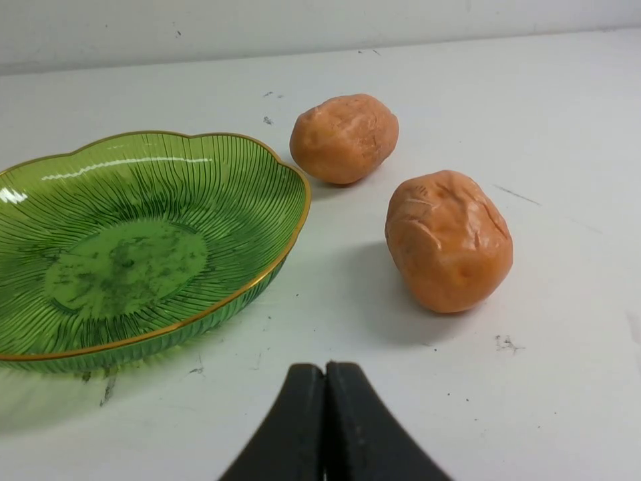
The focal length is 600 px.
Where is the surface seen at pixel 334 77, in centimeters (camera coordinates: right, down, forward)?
(1.4, -17.4, 64.9)

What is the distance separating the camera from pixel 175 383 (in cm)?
30.3

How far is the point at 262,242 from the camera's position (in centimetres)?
37.0

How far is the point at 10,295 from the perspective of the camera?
0.357 metres

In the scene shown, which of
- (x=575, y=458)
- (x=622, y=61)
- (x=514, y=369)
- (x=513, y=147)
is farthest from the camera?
(x=622, y=61)

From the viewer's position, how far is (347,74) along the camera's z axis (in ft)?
2.129

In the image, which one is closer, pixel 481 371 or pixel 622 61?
pixel 481 371

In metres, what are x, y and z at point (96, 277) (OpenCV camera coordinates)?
(-0.141, 0.023, 0.379)

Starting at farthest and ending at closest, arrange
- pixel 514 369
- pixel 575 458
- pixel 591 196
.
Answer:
pixel 591 196
pixel 514 369
pixel 575 458

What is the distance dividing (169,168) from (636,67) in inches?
17.41

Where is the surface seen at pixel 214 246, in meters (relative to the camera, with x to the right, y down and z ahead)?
(-0.069, 0.004, 0.391)

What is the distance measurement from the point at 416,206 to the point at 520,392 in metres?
0.103

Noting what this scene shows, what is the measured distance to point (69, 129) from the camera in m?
0.587

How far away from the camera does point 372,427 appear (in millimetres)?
89

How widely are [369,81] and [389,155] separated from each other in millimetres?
167

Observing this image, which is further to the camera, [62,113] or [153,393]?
[62,113]

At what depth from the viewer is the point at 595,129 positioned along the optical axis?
0.490 m

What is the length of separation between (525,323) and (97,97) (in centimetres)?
52.5

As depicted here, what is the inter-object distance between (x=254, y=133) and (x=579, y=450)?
1.262 ft

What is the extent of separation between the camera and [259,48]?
2.385 ft

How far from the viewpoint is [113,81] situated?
2.269 feet

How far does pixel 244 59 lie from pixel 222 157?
324 millimetres

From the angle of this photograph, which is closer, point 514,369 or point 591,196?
point 514,369
